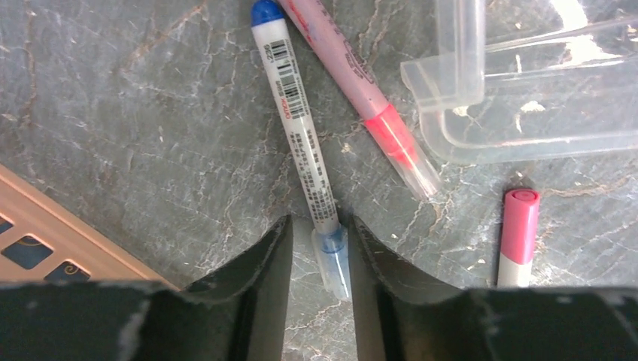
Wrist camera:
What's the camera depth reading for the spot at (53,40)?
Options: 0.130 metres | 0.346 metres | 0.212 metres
0.130 metres
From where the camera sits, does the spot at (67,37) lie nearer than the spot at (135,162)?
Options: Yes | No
Yes
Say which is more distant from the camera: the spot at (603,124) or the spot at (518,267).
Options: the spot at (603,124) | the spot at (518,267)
the spot at (518,267)
